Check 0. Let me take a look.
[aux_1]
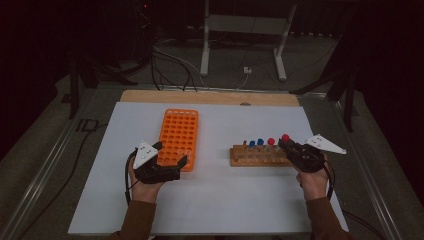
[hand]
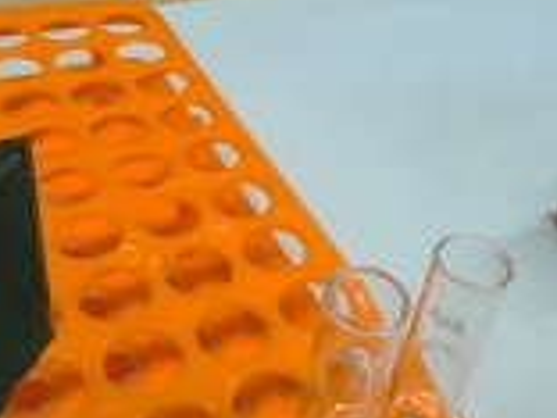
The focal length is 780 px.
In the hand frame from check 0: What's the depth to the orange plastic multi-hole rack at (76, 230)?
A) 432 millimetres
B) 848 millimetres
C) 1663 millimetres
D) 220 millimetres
D
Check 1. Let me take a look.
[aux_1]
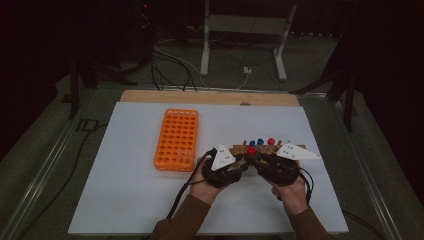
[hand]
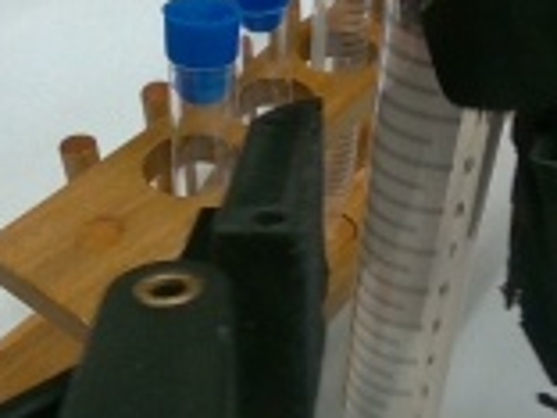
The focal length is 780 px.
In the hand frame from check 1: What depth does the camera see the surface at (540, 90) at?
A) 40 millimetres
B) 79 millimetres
B
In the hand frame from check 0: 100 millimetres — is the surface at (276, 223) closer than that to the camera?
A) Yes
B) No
B
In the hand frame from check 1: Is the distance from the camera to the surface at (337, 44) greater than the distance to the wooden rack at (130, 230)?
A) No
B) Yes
B
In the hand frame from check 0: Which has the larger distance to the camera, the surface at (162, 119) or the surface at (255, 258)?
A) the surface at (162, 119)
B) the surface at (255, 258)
A
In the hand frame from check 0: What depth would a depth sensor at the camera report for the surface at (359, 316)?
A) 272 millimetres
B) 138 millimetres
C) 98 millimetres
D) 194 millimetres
B
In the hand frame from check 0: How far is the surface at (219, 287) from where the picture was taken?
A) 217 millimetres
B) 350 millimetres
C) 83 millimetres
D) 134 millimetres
A
